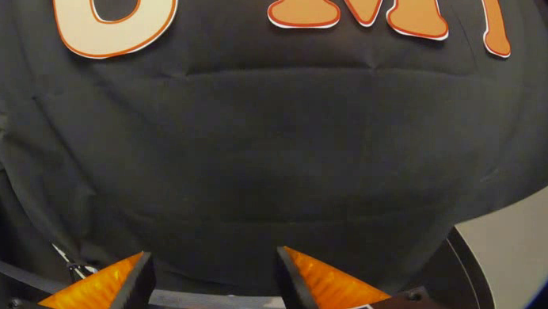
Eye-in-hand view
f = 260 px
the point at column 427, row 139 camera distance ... 50 cm
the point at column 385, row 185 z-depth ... 56 cm
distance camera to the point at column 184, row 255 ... 68 cm
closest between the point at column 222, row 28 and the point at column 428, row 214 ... the point at column 222, row 28
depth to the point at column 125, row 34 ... 36 cm
